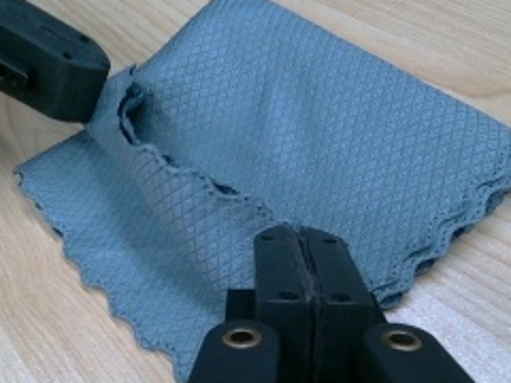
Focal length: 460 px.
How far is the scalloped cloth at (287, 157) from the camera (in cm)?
13.8
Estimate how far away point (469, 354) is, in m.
0.11
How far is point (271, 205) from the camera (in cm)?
13.0
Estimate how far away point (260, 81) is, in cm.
15.3
